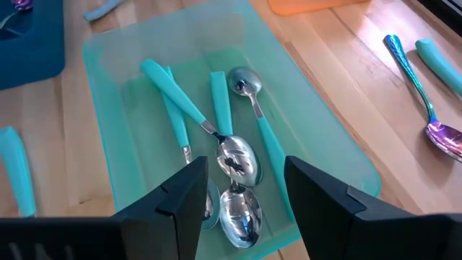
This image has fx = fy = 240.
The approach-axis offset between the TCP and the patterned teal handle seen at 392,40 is 25 centimetres.
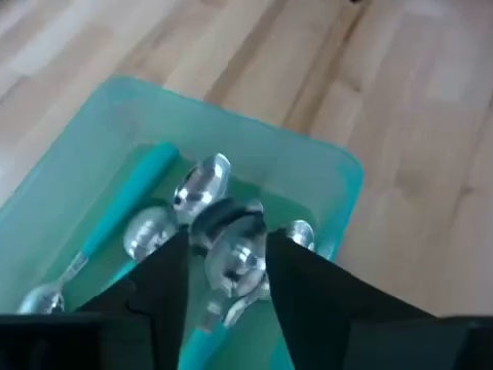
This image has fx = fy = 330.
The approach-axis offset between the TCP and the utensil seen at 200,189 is 13 centimetres.
